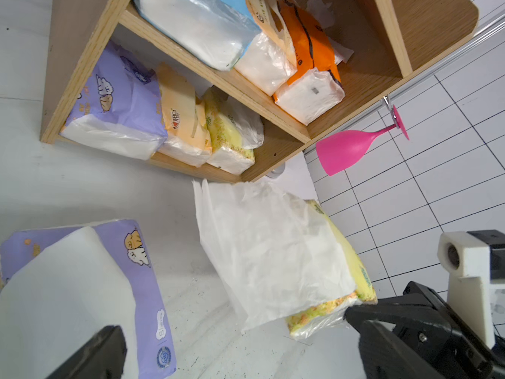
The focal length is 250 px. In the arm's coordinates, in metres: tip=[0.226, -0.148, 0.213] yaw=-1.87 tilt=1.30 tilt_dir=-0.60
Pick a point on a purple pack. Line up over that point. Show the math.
Purple pack: pixel (114, 120)
Where the gripper would land: (50, 376)
Error right in the image ≈ -0.047 m, after correcting for the viewing angle (in raw pixels, the point is right of the landing spot)
Error up in the image ≈ 0.201 m
Image right, in the arm's axes = (cos(yaw), sin(yaw)) = (cos(-1.87), sin(-1.87)) = (-0.295, -0.956)
Image up, in the arm's axes = (-sin(yaw), cos(yaw)) = (0.956, -0.295)
Move = error right × image right + error up × image up = -0.047 × (-0.295, -0.956) + 0.201 × (0.956, -0.295) = (0.206, -0.014) m
New position = tip + move = (0.226, -0.148) + (0.206, -0.014) = (0.432, -0.162) m
Distance to move = √(0.206² + (-0.014)²) = 0.206 m
Lined up before the move (within 0.02 m)? 0.206 ≥ 0.02, so no
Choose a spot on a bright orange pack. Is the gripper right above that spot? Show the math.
Bright orange pack: pixel (314, 48)
Where the gripper would land: (50, 376)
Error right in the image ≈ 0.097 m
Error up in the image ≈ 0.324 m
Image right, in the arm's axes = (cos(yaw), sin(yaw)) = (cos(-1.87), sin(-1.87)) = (-0.295, -0.956)
Image up, in the arm's axes = (-sin(yaw), cos(yaw)) = (0.956, -0.295)
Move = error right × image right + error up × image up = 0.097 × (-0.295, -0.956) + 0.324 × (0.956, -0.295) = (0.281, -0.188) m
New position = tip + move = (0.226, -0.148) + (0.281, -0.188) = (0.507, -0.336) m
Distance to move = √(0.281² + (-0.188)²) = 0.338 m
Lined up (within 0.02 m)? 0.338 ≥ 0.02, so no
